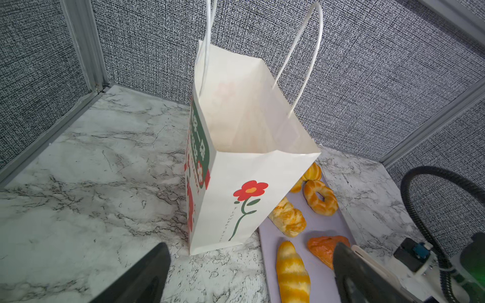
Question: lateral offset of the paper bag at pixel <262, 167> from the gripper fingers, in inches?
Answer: 0.6 inches to the right

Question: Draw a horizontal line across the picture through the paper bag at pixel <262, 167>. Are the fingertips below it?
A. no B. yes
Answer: B.

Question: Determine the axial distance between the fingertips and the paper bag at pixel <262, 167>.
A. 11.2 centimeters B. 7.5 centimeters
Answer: B.

